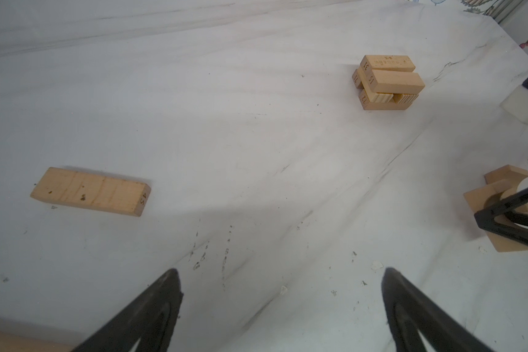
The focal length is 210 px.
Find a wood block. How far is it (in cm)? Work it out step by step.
Location: (65, 187)
Edge pixels: (87, 208), (93, 174)
Size in the image = sqrt((93 - 87)^2 + (208 - 174)^2) = 35 px
True size: about 2.7 cm
Distance = focal length * true size / size in the image = 210 * 2.7 / 35 = 16.2 cm
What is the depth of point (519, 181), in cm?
26.7
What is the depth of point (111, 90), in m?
0.229
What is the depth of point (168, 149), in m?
0.212
